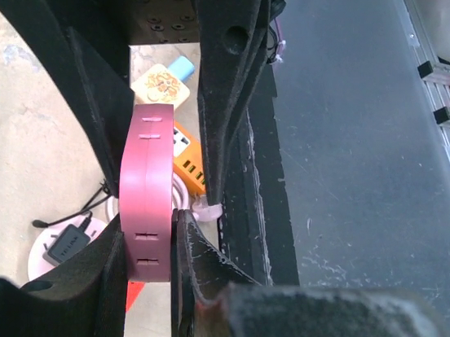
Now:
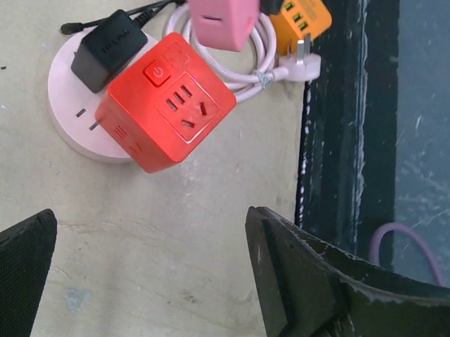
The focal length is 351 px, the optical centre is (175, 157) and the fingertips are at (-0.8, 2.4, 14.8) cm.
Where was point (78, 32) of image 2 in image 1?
[45, 228]
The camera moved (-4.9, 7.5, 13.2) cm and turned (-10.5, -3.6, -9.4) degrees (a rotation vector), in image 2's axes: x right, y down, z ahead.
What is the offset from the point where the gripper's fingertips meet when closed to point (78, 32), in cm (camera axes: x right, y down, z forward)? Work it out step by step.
In image 1: (45, 228)
Lens distortion: small
Without the rotation = (45, 228) rotated by (10.5, 3.6, 9.4) degrees = (67, 143)
Shift in y = 143 - 32 = 111 px
Pixels from centre = 143 - 157 = -14 px
Depth = (focal length × move down - pixels from centre × move ahead) / shift = (351 × 7.5 - (-14) × 13.2) / 111 = (2632.5 - (-184.8)) / 111 = 2817.3 / 111 = 25.4 cm
Right of the camera = (x - centre x) × depth / focal length = (78 - 175) × 25.4 / 351 = -7.0 cm
Down from the camera = (y - centre y) × depth / focal length = (32 - 157) × 25.4 / 351 = -9.0 cm
From the fingertips = (right, down, depth) - fingertips = (-7.0, -9.0, 25.4) - (-0.8, 2.4, 14.8) = (-6.2, -11.4, 10.6) cm
Is that point where the fingertips would close? no
